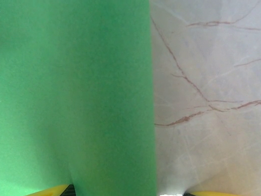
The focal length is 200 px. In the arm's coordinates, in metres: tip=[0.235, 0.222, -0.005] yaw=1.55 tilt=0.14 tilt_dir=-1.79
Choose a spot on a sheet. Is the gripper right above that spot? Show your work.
Sheet: at (57, 90)
Spot straight below the gripper: (133, 194)
Gap right in the image ≈ -0.027 m
Gap up in the image ≈ 0.050 m
Image right, in the arm's axes = (cos(yaw), sin(yaw)) = (cos(1.55), sin(1.55)) = (0.021, 1.000)
Image up, in the arm's axes = (-sin(yaw), cos(yaw)) = (-1.000, 0.021)
Move = gap right * image right + gap up * image up = -0.027 * (0.021, 1.000) + 0.050 * (-1.000, 0.021) = (-0.051, -0.026) m
Goal = tip + move = (0.235, 0.222) + (-0.051, -0.026) = (0.184, 0.196) m
Length of the move = sqrt((-0.051)^2 + (-0.026)^2) = 0.057 m
Lined up (within 0.02 m)? 0.057 >= 0.02, so no
